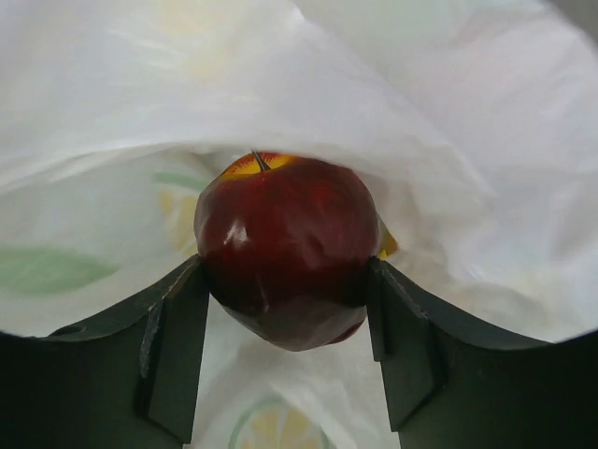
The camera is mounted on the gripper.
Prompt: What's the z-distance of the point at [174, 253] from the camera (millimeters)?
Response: Depth: 246 mm.

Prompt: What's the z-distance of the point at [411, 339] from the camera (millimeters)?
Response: Depth: 96 mm.

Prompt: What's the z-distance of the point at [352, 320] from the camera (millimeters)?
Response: Depth: 144 mm.

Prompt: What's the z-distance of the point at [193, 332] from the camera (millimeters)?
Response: Depth: 115 mm.

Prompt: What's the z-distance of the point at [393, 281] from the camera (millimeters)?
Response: Depth: 116 mm.

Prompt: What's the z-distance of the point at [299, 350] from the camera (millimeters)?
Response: Depth: 144 mm.

